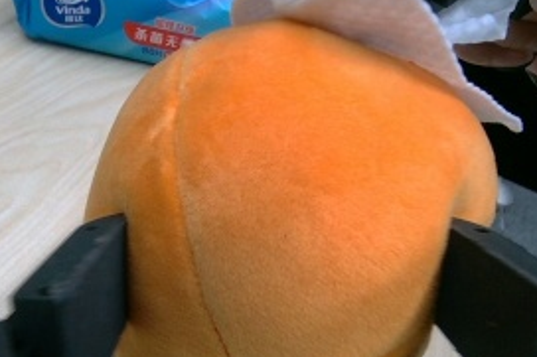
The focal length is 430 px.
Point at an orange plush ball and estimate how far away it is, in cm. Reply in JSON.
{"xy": [297, 158], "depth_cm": 7.7}
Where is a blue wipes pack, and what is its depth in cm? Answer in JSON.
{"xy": [131, 16], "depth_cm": 26.4}
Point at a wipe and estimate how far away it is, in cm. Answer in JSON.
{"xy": [370, 8], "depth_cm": 10.2}
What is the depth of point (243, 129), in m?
0.08
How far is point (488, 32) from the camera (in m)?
0.11
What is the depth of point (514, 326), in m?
0.07
